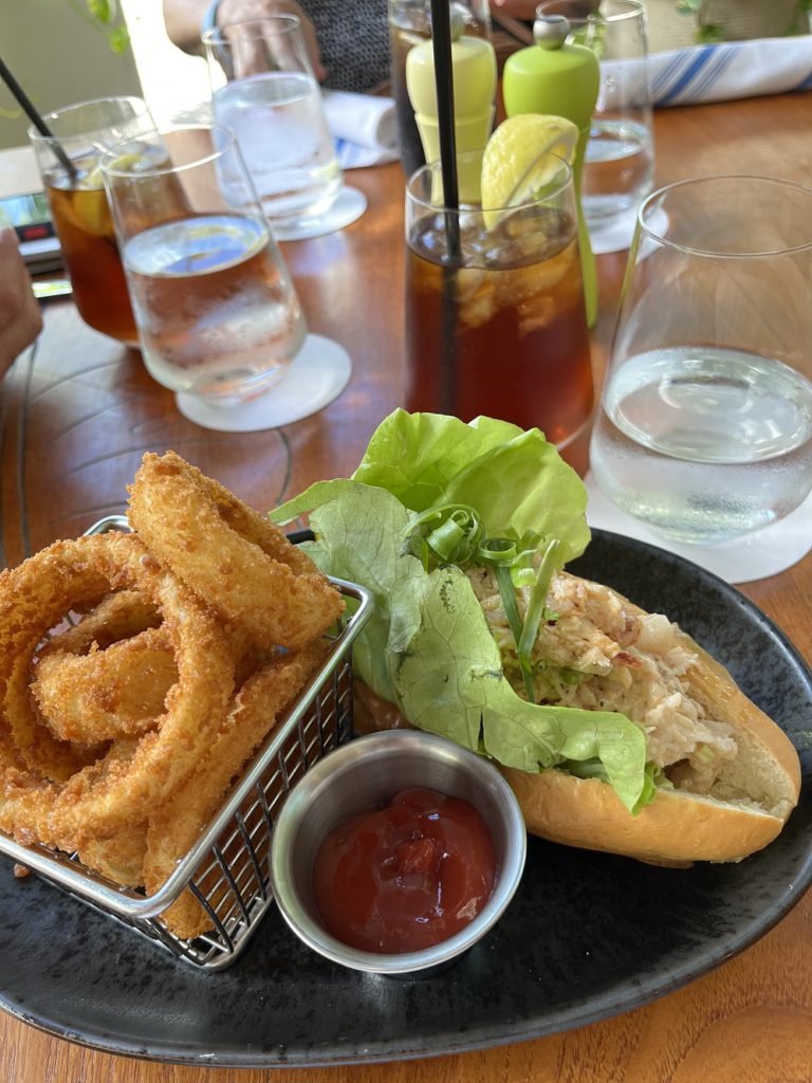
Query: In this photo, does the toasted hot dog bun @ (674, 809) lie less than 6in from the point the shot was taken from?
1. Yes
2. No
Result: 2
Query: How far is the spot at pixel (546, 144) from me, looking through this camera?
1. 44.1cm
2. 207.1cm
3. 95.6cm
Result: 1
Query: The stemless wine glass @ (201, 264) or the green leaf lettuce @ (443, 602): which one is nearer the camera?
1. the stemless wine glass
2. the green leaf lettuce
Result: 2
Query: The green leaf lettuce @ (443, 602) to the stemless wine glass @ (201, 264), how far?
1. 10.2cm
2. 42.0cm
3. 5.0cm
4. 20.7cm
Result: 4
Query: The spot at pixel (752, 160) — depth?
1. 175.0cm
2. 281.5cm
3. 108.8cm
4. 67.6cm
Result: 4
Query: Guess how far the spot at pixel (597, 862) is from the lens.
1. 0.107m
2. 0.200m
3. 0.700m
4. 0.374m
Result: 4
